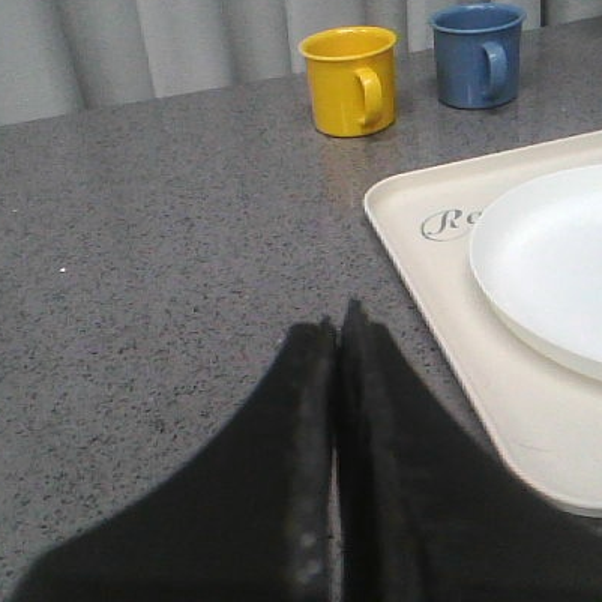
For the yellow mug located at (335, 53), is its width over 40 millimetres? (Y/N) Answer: Y
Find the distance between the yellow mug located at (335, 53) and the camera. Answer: ~611 millimetres
